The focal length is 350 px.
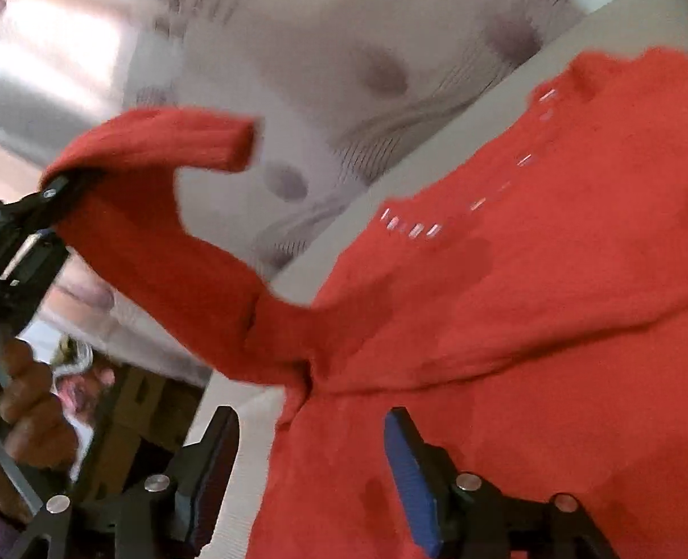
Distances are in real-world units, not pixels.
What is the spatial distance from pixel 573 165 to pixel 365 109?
26.3 cm

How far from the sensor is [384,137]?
1.312ft

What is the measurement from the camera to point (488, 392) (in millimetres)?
150

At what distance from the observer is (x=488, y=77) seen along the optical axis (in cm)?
32.2

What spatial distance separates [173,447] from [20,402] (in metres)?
1.16

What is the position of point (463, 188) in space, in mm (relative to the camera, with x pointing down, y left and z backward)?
(-74, -95, -262)

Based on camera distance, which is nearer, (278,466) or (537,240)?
(537,240)

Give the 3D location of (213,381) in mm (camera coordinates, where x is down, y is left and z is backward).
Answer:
(203, 262, -650)

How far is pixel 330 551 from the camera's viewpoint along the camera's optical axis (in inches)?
6.24

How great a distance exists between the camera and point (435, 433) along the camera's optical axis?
16.1cm

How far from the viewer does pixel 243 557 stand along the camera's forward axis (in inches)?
9.16

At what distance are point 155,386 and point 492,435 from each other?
1.22 m

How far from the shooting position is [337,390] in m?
0.25

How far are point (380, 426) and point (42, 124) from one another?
0.69 m

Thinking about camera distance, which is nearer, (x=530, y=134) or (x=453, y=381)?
(x=453, y=381)

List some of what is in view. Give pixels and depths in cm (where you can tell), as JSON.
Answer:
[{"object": "small red sweater", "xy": [510, 348], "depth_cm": 15.2}, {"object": "sleeve", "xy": [161, 210]}]

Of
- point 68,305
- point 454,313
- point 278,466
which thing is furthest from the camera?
point 68,305

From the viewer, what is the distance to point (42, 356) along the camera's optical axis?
1.21 meters
